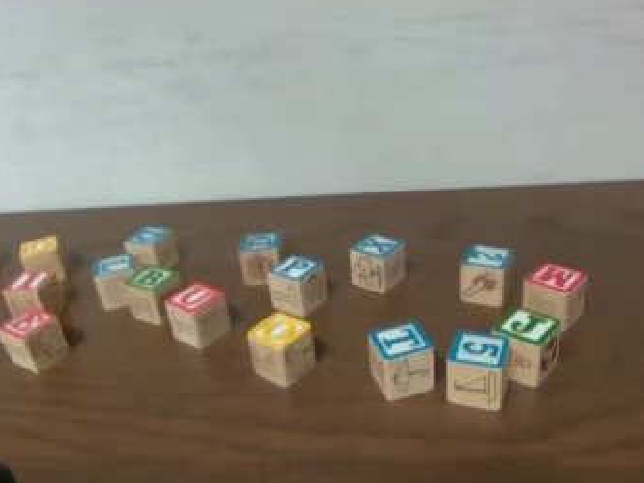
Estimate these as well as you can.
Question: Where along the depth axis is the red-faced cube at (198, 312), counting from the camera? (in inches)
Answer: 16.2 in

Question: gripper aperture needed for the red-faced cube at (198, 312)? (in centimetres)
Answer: 3.7 cm

